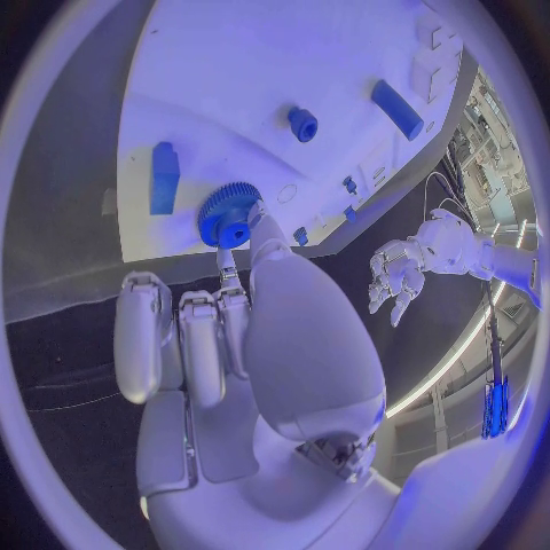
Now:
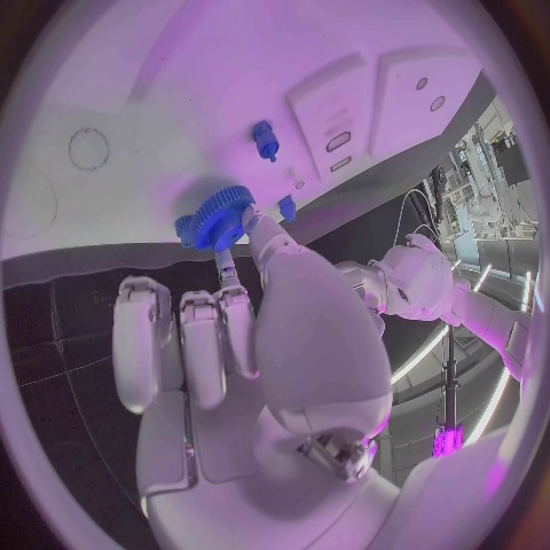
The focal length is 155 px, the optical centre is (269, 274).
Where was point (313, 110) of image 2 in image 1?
[369, 166]
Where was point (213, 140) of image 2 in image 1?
[329, 187]
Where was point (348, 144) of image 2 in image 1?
[383, 171]
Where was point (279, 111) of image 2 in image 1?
[355, 169]
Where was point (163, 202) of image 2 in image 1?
[296, 219]
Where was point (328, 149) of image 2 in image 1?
[373, 177]
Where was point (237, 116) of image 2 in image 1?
[340, 175]
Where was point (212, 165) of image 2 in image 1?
[324, 198]
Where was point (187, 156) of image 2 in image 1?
[317, 195]
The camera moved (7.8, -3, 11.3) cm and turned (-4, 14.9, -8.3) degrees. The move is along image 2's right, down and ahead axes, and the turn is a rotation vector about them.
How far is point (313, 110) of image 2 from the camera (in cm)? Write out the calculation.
Match in image 1: (369, 166)
Lens distortion: too large to triangulate
Estimated depth ≈ 7.4 cm
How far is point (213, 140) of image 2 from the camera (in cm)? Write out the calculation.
Match in image 1: (329, 187)
Lens distortion: too large to triangulate
Estimated depth ≈ 7.8 cm
